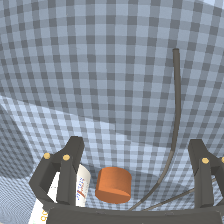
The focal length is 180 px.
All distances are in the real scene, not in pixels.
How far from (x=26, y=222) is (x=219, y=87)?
682 mm

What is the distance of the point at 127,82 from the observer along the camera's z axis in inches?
4.99

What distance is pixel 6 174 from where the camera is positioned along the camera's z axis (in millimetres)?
257

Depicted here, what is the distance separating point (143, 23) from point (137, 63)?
0.03 metres

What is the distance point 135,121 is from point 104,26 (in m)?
0.08

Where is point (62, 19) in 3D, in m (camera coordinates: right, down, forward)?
(-0.036, -0.061, 0.105)

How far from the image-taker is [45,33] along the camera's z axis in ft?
0.37

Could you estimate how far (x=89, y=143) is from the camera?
0.562ft

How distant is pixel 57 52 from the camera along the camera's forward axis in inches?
4.71

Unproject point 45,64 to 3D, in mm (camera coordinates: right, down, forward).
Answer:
(-52, -36, 126)

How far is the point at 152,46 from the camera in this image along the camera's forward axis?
0.11 m

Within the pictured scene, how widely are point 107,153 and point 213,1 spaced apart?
16.3 centimetres

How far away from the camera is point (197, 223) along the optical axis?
0.06 metres

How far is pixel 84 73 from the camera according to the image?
4.99 inches
